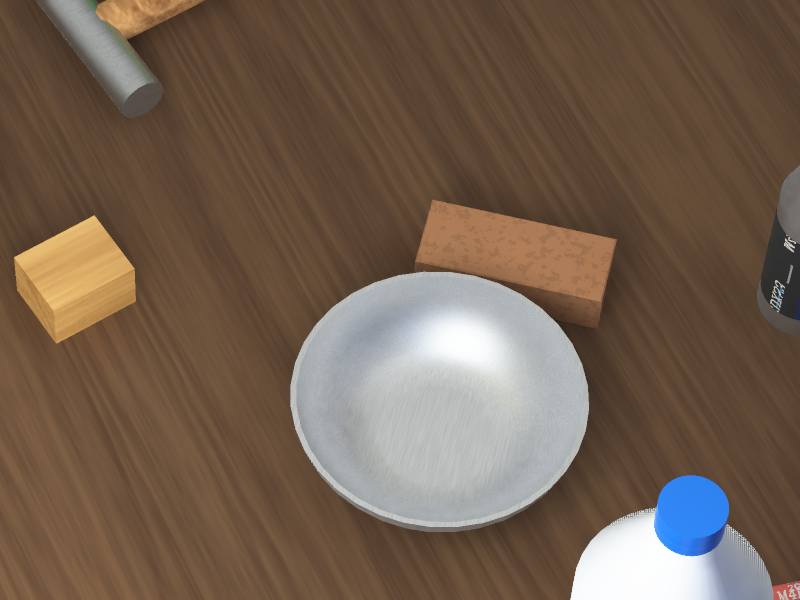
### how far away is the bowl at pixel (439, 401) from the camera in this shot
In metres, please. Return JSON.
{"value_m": 1.85}

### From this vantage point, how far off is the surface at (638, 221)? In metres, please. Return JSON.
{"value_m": 1.92}

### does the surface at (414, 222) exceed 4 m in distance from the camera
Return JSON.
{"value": false}

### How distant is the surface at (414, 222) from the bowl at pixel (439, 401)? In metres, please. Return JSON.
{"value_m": 0.12}

